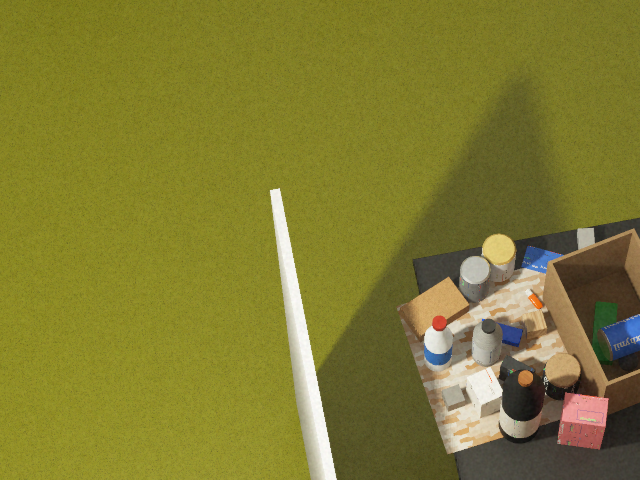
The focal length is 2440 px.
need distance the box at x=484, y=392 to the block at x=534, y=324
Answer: Around 21 centimetres.
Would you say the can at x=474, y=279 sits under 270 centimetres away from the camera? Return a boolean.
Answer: False
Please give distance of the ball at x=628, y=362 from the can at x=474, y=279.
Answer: I'd say 38 centimetres.
